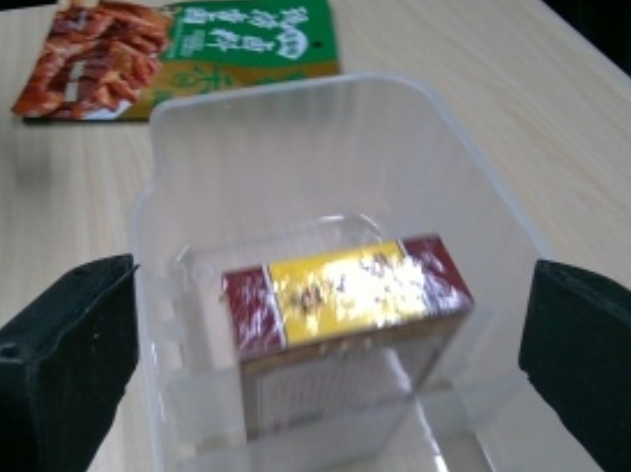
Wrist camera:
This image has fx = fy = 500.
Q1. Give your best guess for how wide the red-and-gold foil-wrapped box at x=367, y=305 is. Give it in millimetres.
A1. About 57mm.

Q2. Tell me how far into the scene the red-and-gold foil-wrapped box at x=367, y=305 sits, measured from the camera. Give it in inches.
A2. About 4.7in.

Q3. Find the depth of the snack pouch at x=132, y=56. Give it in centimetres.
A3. About 37.2cm.

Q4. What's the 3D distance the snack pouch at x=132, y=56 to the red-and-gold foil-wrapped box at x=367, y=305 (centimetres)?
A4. About 32.5cm.

